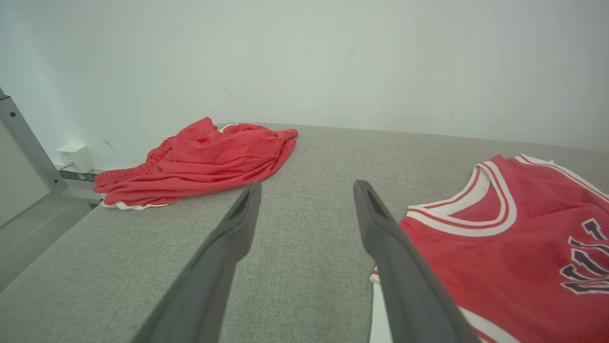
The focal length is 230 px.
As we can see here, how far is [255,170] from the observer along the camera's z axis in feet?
0.94

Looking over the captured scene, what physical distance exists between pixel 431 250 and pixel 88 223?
1.189 ft

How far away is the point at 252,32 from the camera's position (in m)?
0.53

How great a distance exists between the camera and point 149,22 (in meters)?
0.54

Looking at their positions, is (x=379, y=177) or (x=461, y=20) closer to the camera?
(x=379, y=177)

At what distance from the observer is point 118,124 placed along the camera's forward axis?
2.275 feet

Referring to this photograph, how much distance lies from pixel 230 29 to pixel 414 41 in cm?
41.8

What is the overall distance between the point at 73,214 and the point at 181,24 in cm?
71.8

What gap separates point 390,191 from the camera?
0.27 meters

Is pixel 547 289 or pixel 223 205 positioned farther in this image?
pixel 223 205

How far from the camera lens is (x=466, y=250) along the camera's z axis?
0.19 meters

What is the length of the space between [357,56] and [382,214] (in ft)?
1.77

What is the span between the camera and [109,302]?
0.589ft

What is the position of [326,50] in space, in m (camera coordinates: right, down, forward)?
(0.050, -0.302, 0.528)

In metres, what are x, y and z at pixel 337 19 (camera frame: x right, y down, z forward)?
(0.072, -0.353, 0.494)

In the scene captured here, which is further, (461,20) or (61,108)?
(61,108)

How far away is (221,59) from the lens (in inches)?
22.22

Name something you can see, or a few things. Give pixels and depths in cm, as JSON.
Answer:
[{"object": "shorts", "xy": [205, 157], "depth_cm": 27.7}, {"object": "jersey", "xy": [513, 252], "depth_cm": 18.0}]
